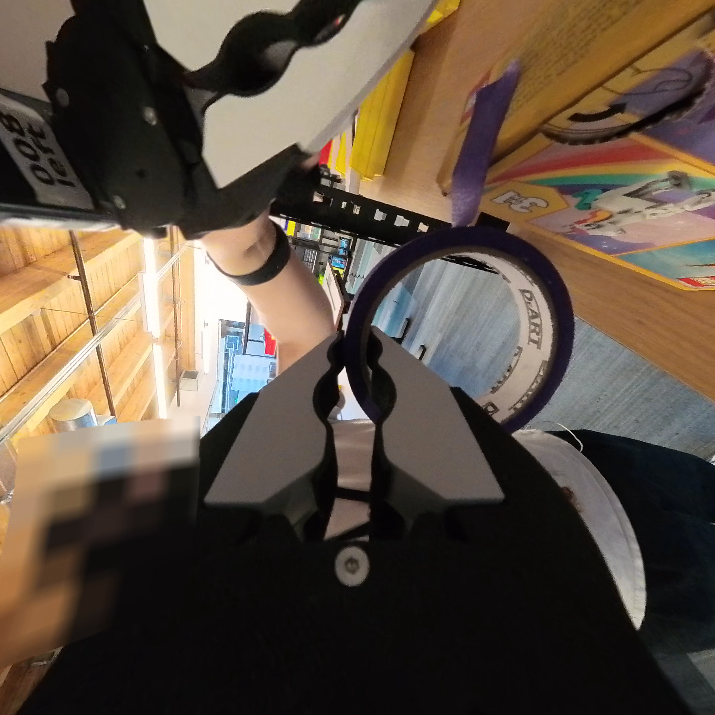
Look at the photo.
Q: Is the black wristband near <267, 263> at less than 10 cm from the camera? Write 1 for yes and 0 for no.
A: 0
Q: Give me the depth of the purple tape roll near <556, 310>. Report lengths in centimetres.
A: 11.9 cm.
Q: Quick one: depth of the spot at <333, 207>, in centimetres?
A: 30.9 cm.
